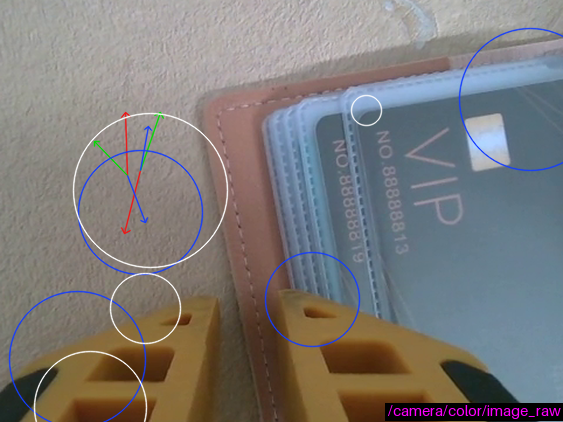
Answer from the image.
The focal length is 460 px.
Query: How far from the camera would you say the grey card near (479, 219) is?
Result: 103 mm
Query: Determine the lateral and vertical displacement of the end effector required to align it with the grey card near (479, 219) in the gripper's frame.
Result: 54 mm to the right, 11 mm up
